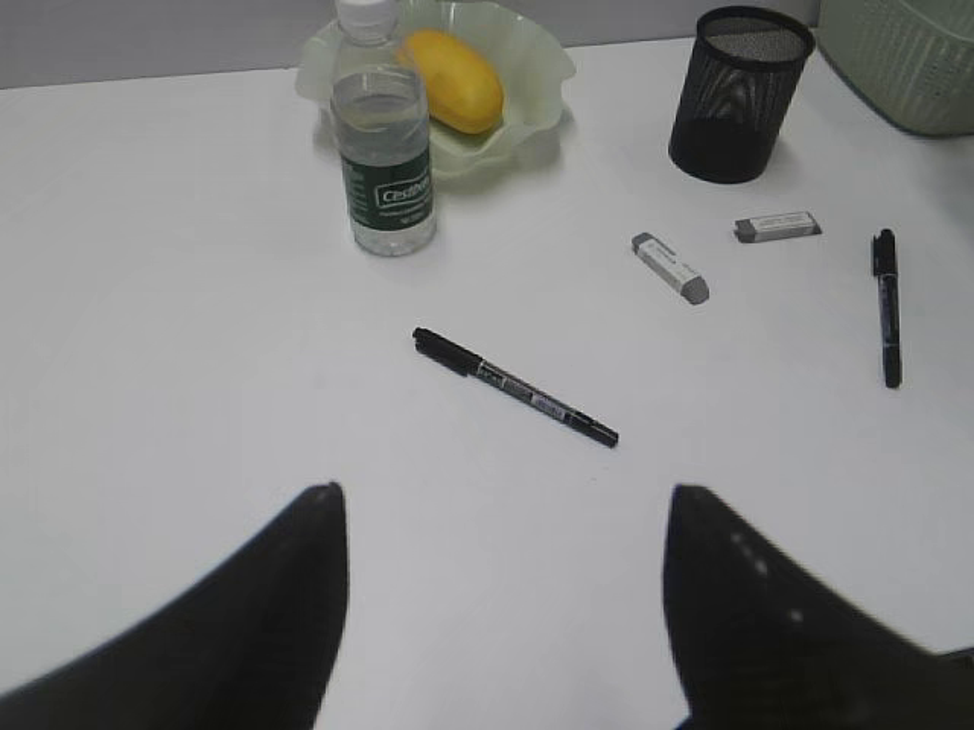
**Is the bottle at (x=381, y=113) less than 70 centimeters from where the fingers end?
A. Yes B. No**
A. Yes

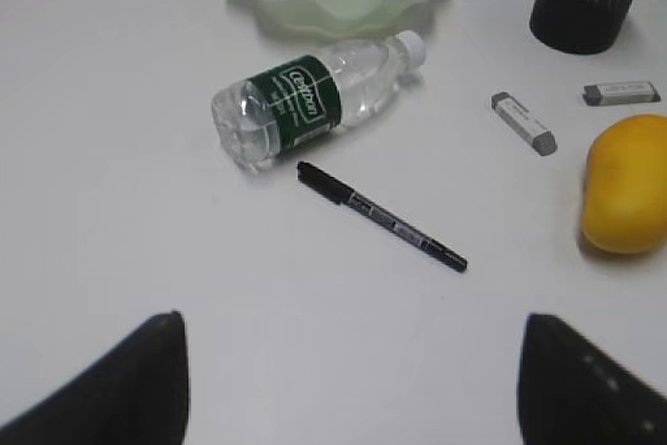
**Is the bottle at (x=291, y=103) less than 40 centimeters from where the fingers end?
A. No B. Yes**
B. Yes

